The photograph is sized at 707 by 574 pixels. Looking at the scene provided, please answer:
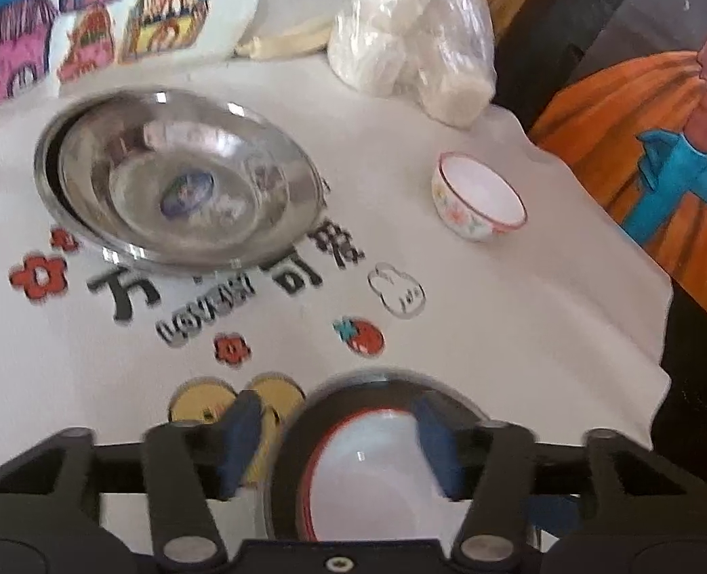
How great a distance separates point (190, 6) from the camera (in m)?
0.353

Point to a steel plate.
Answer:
(291, 445)

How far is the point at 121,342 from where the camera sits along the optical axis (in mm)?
226

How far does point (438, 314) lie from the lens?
34.3 cm

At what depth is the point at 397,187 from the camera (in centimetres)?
42.2

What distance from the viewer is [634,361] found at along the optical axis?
41.0 centimetres

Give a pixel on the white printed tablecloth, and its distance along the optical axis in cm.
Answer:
[538, 330], 38.3 cm

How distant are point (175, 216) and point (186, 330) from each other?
74 mm

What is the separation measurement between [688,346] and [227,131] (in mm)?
984

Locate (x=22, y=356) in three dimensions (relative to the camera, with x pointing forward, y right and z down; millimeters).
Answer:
(195, -151, 32)

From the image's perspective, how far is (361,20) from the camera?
1.500ft

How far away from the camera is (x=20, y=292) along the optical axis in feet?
0.696

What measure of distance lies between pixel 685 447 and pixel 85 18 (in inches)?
50.21

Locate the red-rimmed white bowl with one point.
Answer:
(369, 482)

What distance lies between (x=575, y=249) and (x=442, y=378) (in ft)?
0.944

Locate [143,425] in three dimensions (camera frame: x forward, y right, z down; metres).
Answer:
(0.206, -0.093, 0.062)

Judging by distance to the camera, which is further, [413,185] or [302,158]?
[413,185]

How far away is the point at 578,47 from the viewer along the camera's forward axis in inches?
29.89

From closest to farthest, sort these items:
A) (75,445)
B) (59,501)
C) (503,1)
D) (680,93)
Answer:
(59,501) → (75,445) → (503,1) → (680,93)

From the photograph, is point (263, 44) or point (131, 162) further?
point (263, 44)
